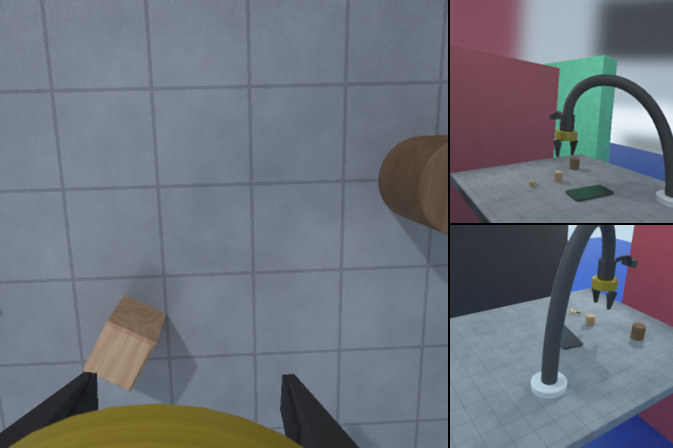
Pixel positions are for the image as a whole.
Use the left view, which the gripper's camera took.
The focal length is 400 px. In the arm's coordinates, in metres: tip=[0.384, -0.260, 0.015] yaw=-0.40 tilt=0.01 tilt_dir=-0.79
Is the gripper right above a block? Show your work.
Block: at (126, 342)
Spot straight below the gripper: (202, 299)
Error right in the picture ≈ -0.034 m
Error up in the picture ≈ -0.008 m
Picture right, in the arm's axes = (cos(yaw), sin(yaw)) = (cos(-0.40), sin(-0.40)) = (0.921, -0.389)
Picture up, in the arm's axes = (-sin(yaw), cos(yaw)) = (0.389, 0.921)
Move = error right * picture right + error up * picture up = -0.034 * (0.921, -0.389) + (-0.008) * (0.389, 0.921) = (-0.034, 0.006) m
New position = tip + move = (0.384, -0.260) + (-0.034, 0.006) = (0.350, -0.254) m
Length of the move = sqrt((-0.034)^2 + 0.006^2) = 0.035 m
Lined up (within 0.02 m)? 0.035 >= 0.02, so no
